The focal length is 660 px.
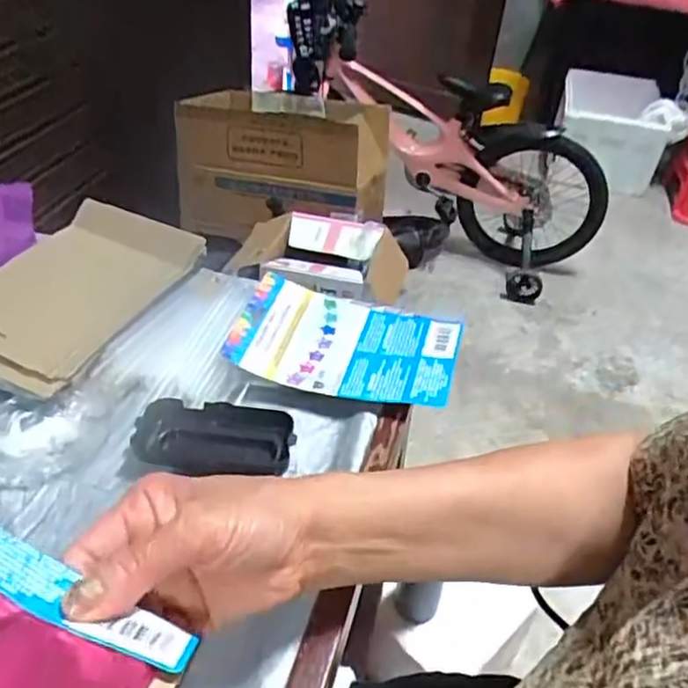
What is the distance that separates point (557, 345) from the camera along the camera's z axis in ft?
5.902

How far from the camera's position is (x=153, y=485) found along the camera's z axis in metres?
0.335

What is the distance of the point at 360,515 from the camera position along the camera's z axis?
0.343 meters

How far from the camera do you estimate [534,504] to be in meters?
0.373

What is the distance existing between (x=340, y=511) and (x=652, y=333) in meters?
1.771

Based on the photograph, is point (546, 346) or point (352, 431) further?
point (546, 346)

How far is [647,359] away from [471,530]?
5.230 feet

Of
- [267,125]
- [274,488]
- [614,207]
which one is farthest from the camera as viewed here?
[614,207]

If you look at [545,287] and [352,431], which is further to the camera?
[545,287]

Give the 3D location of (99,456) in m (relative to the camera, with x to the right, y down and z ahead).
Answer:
(-0.176, 0.081, 0.472)

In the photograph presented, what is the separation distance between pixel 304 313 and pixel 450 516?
0.847ft

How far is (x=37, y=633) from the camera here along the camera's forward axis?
26.7 centimetres

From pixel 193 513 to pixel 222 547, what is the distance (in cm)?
2.1

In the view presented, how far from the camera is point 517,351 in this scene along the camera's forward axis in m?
1.734

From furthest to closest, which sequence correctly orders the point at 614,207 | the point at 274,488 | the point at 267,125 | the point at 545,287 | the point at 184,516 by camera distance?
the point at 614,207 > the point at 545,287 > the point at 267,125 > the point at 274,488 > the point at 184,516

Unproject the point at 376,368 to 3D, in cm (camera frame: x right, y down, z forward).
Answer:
(2.7, 1.9, 52.9)

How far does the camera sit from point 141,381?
511mm

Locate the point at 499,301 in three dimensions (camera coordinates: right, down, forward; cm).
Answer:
(44.6, -12.2, 188.5)

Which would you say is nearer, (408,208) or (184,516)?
(184,516)

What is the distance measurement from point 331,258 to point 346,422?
1030 millimetres

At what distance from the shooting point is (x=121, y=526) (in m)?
0.315

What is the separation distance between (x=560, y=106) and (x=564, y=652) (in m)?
2.588

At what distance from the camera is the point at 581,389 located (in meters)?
1.682
